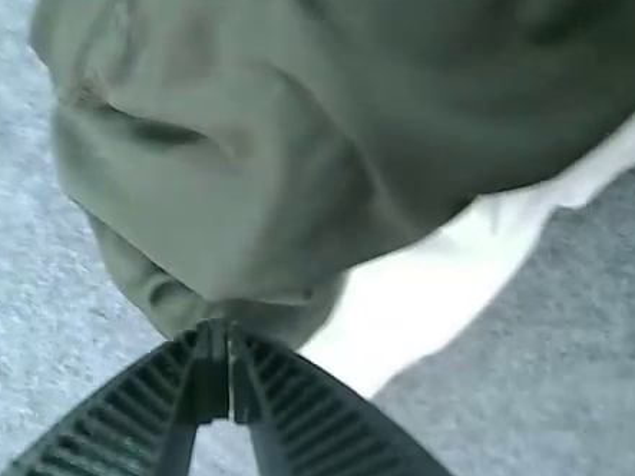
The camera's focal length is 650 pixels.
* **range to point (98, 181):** 22.2 centimetres
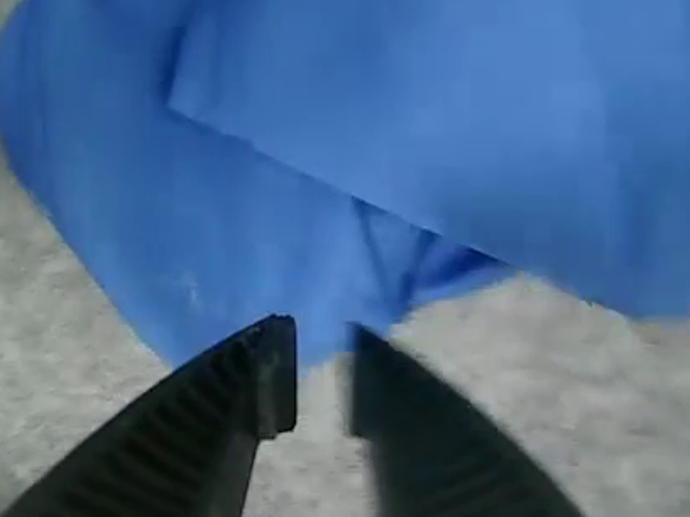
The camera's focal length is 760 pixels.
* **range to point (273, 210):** 18.9 centimetres
